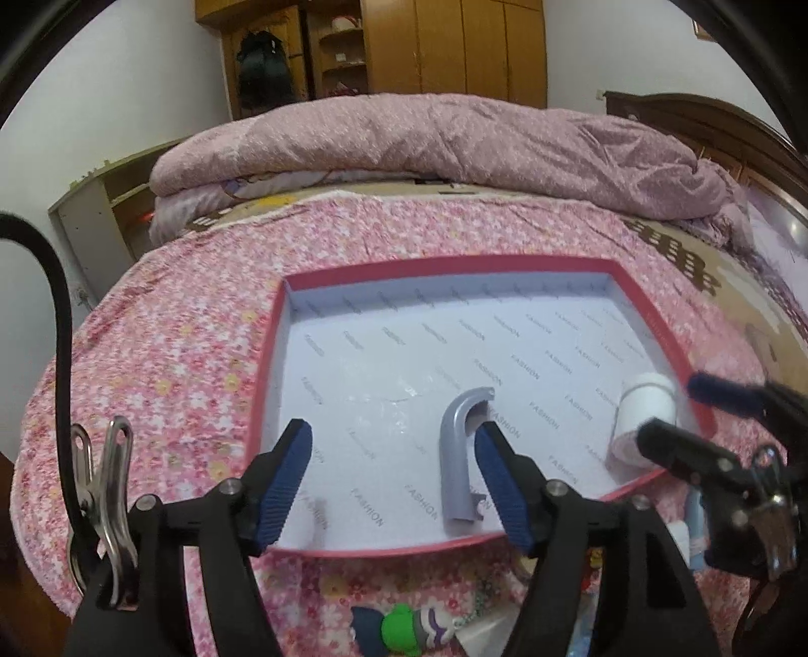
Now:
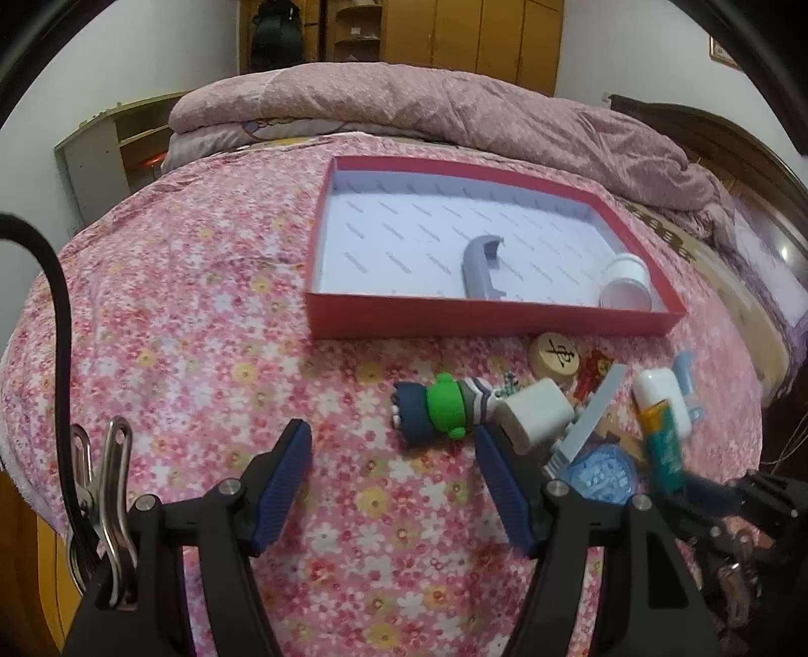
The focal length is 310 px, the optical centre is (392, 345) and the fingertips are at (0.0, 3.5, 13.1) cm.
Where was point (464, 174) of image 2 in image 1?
[450, 270]
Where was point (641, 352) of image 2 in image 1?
[656, 492]
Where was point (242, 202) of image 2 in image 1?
[200, 332]
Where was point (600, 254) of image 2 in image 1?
[622, 351]
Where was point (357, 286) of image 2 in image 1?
[314, 484]
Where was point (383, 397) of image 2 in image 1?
[344, 612]
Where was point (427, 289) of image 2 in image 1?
[396, 483]
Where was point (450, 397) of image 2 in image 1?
[402, 634]
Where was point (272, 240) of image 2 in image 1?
[225, 408]
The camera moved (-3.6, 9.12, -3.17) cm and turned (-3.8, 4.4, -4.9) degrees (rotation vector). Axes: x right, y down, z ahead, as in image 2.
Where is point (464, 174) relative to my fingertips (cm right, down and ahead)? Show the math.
In image 1: (450, 270)
Lens distortion: too large to triangulate
Depth by eye ≈ 24.7 cm
Right of the camera ≈ 6.6 cm
Down from the camera ≈ -15.7 cm
From the fingertips = (right, down, depth) − fingertips = (6.6, -15.7, 24.7) − (0.0, 3.5, 13.1) = (6.6, -19.2, 11.6) cm
Is that point where the fingertips would close? no
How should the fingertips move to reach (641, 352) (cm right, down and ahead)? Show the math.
In image 1: (656, 492)
Lens distortion: too large to triangulate
Depth by eye ≈ 17.2 cm
Right of the camera ≈ 18.2 cm
Down from the camera ≈ 0.5 cm
From the fingertips = (right, down, depth) − fingertips = (18.2, 0.5, 17.2) − (0.0, 3.5, 13.1) = (18.2, -3.0, 4.1) cm
Is that point where the fingertips would close? no
